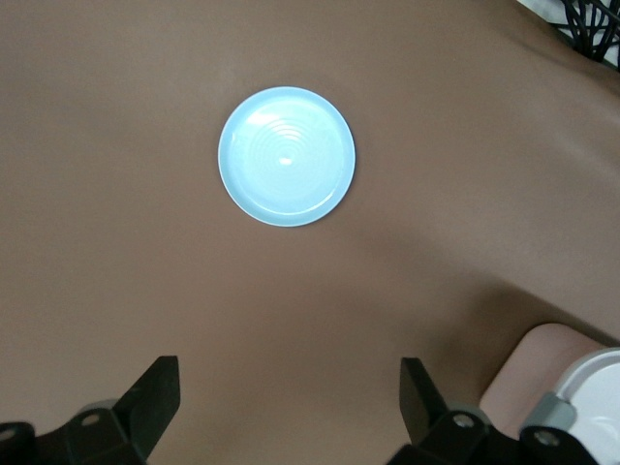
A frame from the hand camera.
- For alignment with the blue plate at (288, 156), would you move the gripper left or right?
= left
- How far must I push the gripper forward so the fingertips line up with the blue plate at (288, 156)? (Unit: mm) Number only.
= 367
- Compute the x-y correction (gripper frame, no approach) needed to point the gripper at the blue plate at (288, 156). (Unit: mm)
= left by 25; up by 141
